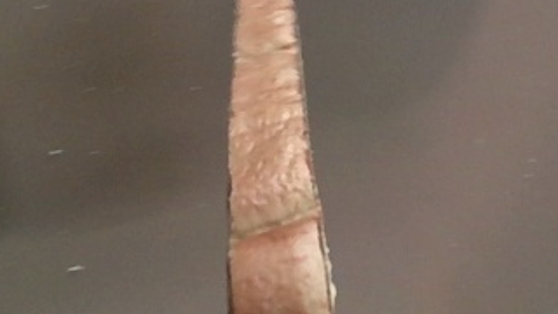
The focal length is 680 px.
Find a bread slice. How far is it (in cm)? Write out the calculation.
Pixel: (281, 286)
Endpoints: (231, 235), (322, 230)
Apparent size = sqrt((322 - 231)^2 + (235 - 230)^2) = 91 px
Physical size ≈ 1.6 cm
Distance = focal length * physical size / apparent size = 680 * 1.6 / 91 = 12.0 cm
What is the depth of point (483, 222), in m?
0.620
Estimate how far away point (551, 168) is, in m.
0.618
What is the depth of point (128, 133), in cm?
48.0
